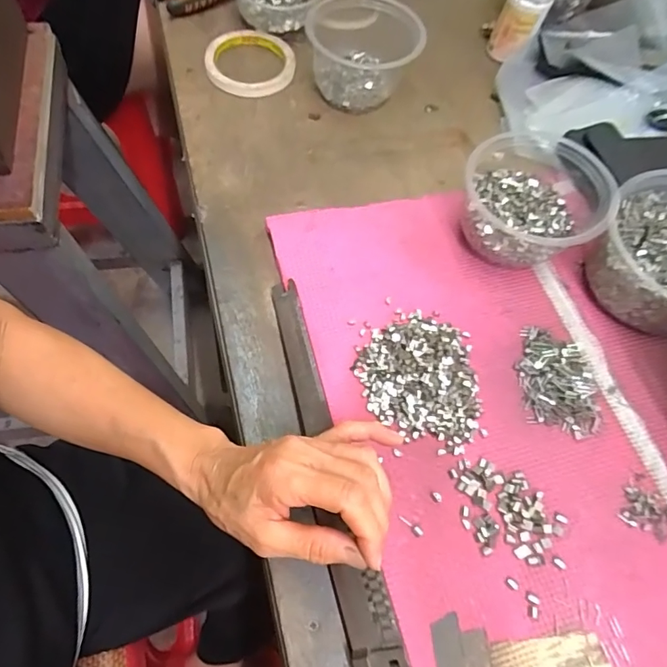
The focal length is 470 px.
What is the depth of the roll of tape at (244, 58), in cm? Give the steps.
Edge pixels: (203, 63), (296, 63)
True size ≈ 10.1 cm
Size in pixels = 296 − 203 = 93 px
Distance from the camera = focal length × true size / size in pixels = 470 × 10.1 / 93 = 51.0 cm
